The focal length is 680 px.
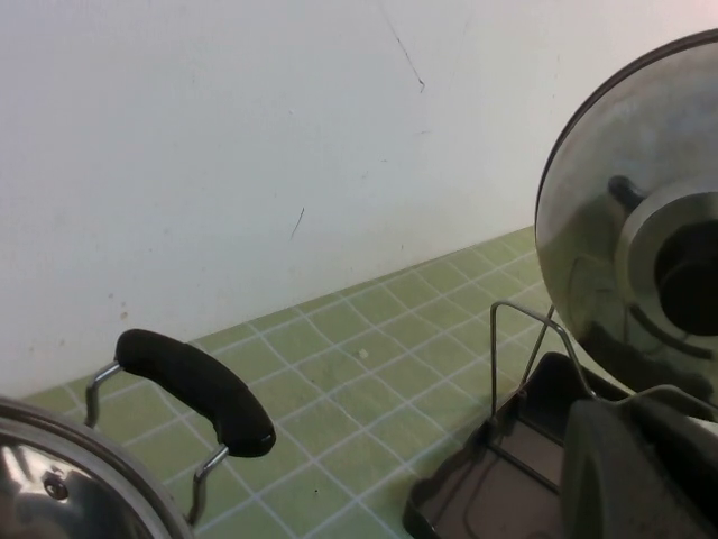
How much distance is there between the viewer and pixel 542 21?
24.56 inches

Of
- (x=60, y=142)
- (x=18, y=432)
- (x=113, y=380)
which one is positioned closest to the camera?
(x=18, y=432)

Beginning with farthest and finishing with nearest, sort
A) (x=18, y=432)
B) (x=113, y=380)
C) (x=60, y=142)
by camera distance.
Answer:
(x=113, y=380), (x=60, y=142), (x=18, y=432)

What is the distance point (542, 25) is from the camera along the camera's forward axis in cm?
62.7

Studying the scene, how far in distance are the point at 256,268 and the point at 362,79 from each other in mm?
168

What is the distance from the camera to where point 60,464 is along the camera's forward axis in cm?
27.0

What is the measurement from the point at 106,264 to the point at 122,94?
0.113 m

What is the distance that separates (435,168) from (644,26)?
34.4 centimetres

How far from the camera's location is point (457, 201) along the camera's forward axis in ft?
2.297

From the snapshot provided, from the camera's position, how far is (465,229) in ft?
2.444

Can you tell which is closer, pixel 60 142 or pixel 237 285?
pixel 60 142

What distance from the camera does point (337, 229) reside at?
1.922 feet

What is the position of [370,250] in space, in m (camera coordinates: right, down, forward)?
(0.015, -0.026, 0.644)

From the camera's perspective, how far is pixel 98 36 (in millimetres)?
346

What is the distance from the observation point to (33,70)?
333 mm

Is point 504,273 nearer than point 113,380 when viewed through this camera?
No

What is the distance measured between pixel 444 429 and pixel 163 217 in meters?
0.260

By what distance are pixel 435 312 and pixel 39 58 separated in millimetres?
427

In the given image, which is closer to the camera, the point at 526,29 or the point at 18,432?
the point at 18,432

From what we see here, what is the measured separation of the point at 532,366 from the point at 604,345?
23.6cm

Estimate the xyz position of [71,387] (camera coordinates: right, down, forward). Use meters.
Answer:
(-0.196, 0.076, 0.472)

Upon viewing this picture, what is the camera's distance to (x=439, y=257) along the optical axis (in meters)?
0.752

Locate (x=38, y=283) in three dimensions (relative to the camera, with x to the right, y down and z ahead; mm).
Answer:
(-188, 3, 406)
